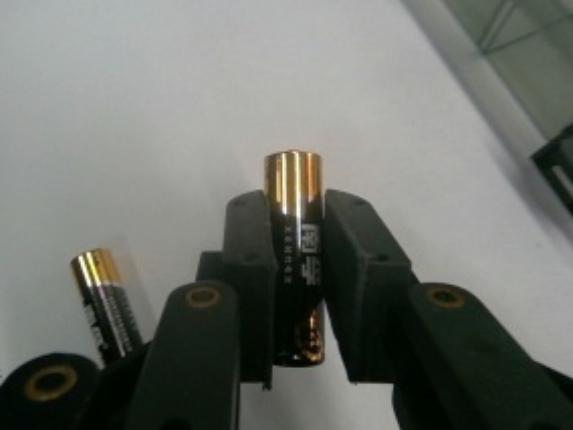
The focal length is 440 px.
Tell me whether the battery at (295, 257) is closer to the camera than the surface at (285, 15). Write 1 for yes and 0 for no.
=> 1
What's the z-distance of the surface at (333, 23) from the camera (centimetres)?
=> Looks like 18.2 cm.
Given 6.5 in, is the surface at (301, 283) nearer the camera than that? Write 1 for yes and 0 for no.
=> 1
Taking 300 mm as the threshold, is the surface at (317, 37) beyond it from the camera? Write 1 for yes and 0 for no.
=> 0
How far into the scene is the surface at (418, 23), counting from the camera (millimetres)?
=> About 181 mm from the camera.
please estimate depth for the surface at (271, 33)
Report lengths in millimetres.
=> Maybe 182 mm.
